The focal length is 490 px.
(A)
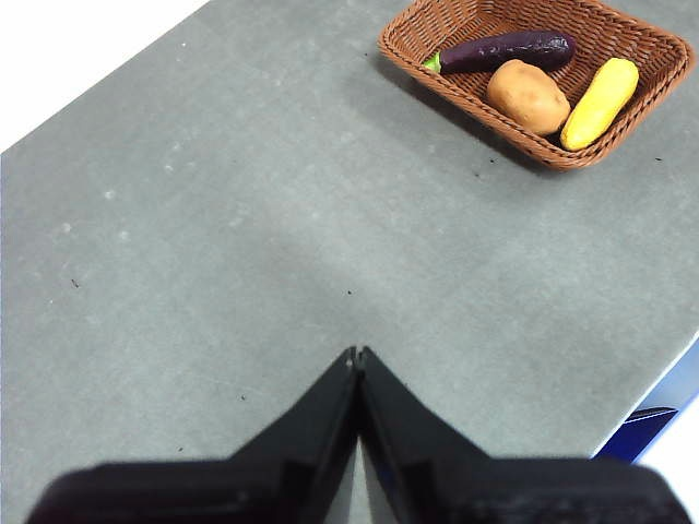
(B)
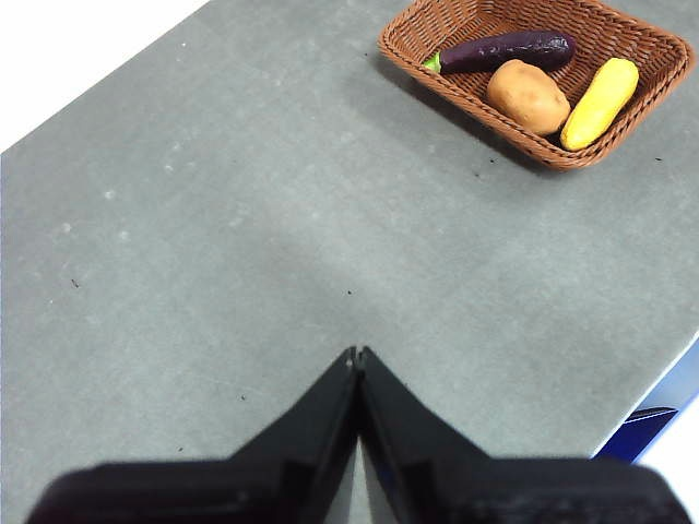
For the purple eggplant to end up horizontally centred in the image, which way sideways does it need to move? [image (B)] left
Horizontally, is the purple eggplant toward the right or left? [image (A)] right
